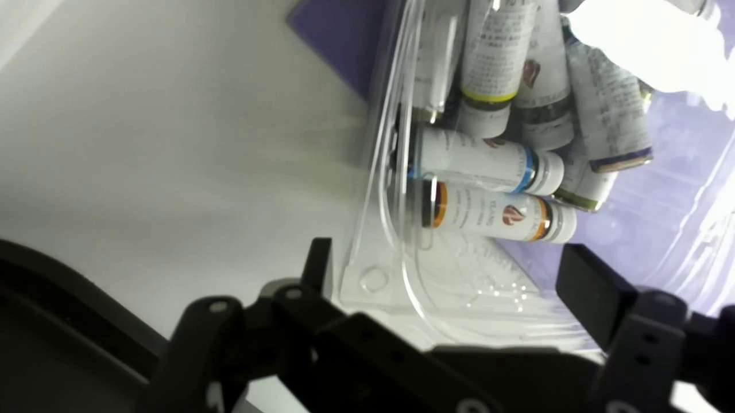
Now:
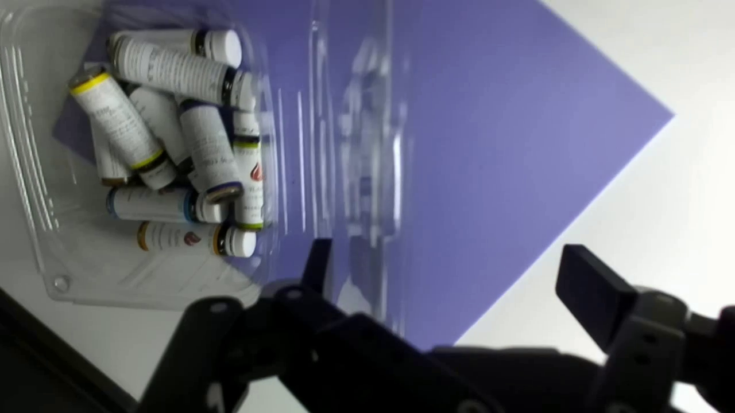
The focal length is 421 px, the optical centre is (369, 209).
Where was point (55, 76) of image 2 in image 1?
out of view
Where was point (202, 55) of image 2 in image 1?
out of view
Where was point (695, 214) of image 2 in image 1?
out of view
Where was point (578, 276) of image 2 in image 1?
on the gripper
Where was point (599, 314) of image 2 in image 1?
on the gripper
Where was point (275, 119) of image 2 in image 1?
hidden
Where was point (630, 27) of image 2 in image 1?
out of view
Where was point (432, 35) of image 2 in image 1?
out of view
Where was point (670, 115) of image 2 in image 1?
out of view
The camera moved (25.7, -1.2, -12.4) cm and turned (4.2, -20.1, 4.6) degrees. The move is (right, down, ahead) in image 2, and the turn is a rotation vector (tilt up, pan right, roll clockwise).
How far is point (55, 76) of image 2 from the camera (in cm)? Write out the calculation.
Same point in image 1: out of view, so can't triangulate
Depth: about 29.7 cm
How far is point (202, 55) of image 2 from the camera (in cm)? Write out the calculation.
Same point in image 1: out of view, so can't triangulate
Depth: about 24.5 cm
